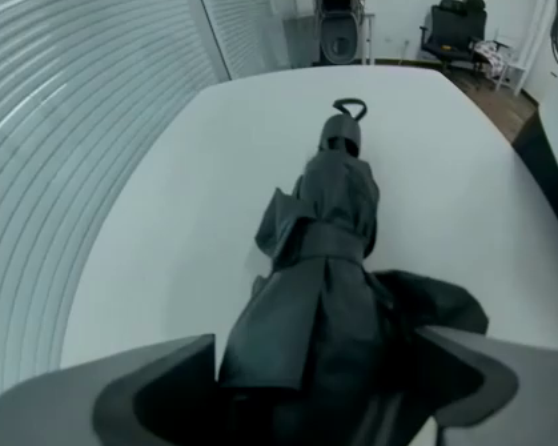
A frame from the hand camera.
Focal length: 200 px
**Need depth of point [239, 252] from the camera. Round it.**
21cm

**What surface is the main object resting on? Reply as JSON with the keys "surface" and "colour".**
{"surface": "table", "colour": "white"}

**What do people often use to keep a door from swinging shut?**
A doorstop

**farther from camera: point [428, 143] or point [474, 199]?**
Point [428, 143]

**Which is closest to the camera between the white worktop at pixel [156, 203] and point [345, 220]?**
Point [345, 220]

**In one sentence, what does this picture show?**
It shows a gripper's view of a dark, folded umbrella lying on a white table in a room with blinds and an office chair.

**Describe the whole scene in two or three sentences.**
A folded dark umbrella with a wrist loop lies on a white table, with the gripper's jaws at the bottom edge of the view. Pale slatted blinds run along the left side. In the background there is a black office chair on a brown floor.

